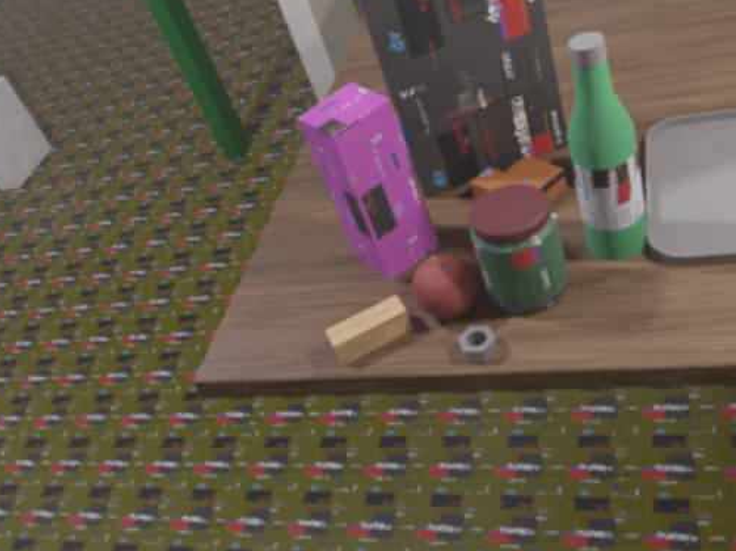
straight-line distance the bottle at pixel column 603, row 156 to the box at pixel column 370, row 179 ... 23 centimetres.
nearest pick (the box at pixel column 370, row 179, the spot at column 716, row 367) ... The spot at column 716, row 367.
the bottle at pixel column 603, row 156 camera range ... 75 centimetres.
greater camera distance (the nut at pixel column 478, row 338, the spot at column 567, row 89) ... The spot at column 567, row 89.
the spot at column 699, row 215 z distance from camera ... 84 centimetres.
